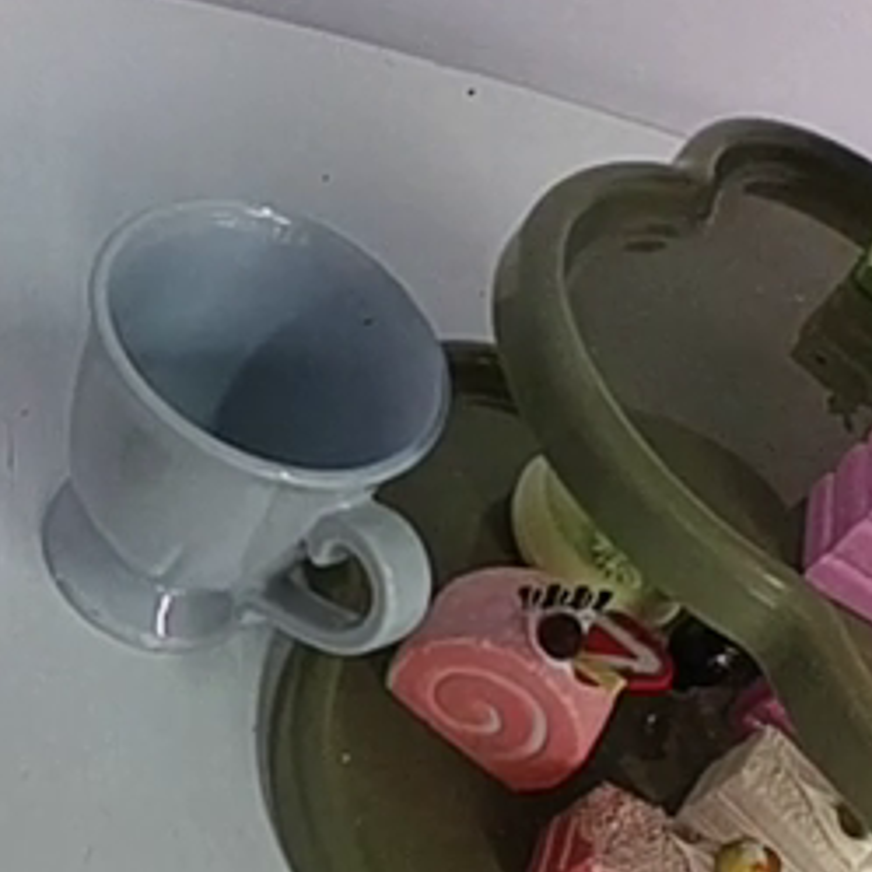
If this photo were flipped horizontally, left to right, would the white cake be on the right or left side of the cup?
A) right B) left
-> B)
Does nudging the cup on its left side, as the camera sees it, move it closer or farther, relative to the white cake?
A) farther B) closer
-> B)
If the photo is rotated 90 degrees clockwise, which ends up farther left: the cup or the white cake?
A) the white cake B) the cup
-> A)
